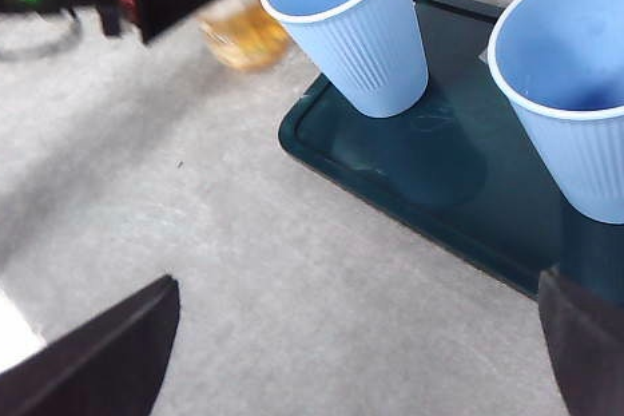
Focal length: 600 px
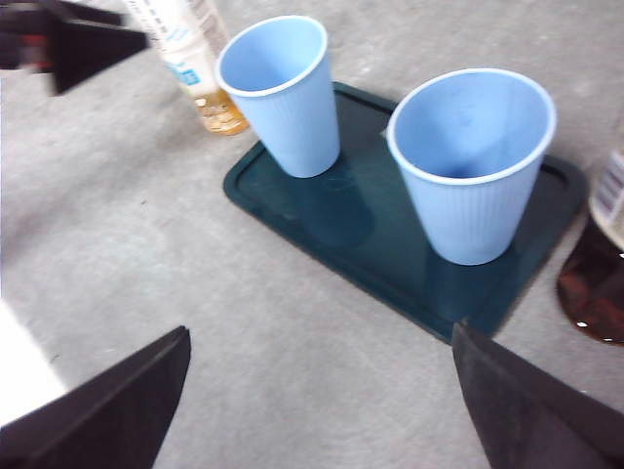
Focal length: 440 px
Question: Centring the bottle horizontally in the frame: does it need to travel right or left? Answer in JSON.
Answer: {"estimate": "right"}

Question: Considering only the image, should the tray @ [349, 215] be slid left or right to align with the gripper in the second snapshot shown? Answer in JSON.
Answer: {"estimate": "left"}

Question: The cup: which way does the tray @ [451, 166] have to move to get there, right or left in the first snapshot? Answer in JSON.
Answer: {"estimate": "right"}

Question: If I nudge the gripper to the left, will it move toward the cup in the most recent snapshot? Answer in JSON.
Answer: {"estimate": false}

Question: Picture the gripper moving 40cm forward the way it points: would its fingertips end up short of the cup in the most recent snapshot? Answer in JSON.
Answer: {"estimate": false}

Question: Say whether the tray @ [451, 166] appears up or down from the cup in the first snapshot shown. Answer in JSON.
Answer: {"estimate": "down"}

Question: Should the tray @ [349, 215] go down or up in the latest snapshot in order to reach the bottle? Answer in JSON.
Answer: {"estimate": "up"}

